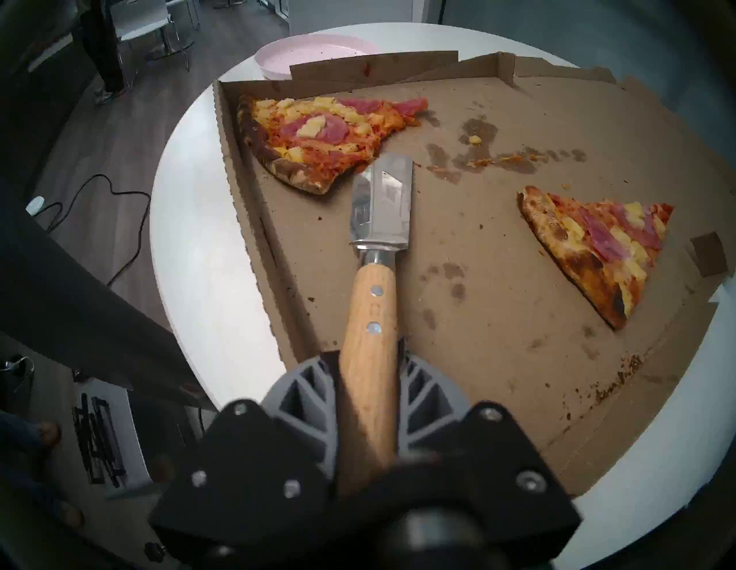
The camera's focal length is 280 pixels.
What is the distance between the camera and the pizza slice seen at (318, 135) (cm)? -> Approximately 27 cm
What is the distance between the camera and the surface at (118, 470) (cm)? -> Approximately 40 cm
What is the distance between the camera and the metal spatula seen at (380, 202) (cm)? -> Approximately 19 cm
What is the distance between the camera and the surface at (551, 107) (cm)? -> Approximately 36 cm
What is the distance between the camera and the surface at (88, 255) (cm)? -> Approximately 107 cm
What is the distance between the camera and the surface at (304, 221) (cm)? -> Approximately 22 cm
